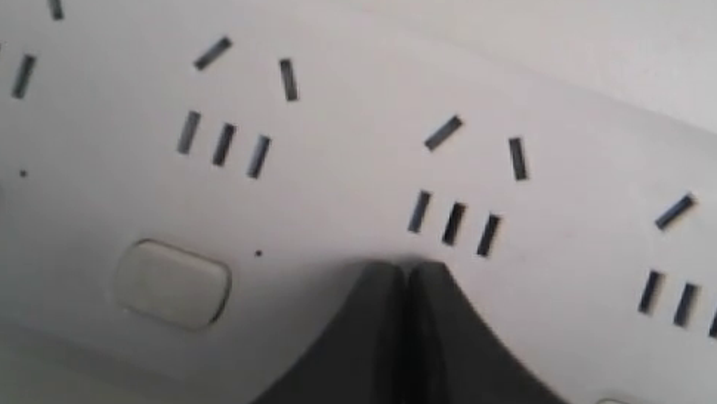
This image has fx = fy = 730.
To reach the power strip, the hand has to go left.
Along where the gripper points, the separation between its tips and the power strip is 0.7 in.
To be aimed dead at the power strip, I should move in my camera view up.
